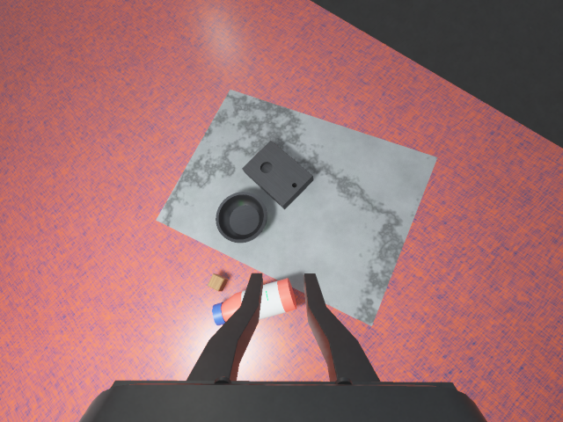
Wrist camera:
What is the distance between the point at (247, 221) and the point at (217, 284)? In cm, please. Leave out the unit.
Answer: 10.6
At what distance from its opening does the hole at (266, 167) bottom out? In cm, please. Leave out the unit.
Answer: 0.8
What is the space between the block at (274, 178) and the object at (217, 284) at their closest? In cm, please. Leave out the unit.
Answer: 14.0
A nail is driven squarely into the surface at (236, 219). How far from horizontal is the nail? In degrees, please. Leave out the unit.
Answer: 90
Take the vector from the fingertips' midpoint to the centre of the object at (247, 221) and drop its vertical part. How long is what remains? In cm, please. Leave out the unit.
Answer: 15.0
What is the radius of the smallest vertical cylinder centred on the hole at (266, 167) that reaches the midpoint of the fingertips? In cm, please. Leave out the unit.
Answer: 20.1
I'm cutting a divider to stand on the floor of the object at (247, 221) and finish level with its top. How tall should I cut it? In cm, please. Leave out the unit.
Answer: 1.9
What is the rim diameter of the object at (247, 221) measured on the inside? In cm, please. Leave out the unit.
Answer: 7.2
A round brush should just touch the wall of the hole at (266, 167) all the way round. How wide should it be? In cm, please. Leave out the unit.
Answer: 2.0
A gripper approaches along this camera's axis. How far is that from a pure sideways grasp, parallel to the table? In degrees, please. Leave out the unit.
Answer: 72
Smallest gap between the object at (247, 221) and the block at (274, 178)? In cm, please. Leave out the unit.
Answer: 1.6
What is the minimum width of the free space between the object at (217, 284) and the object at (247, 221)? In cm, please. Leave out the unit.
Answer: 5.4
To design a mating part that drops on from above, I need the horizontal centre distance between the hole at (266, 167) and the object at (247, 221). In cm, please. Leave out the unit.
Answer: 9.0
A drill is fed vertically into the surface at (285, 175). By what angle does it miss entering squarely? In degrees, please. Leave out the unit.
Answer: 0
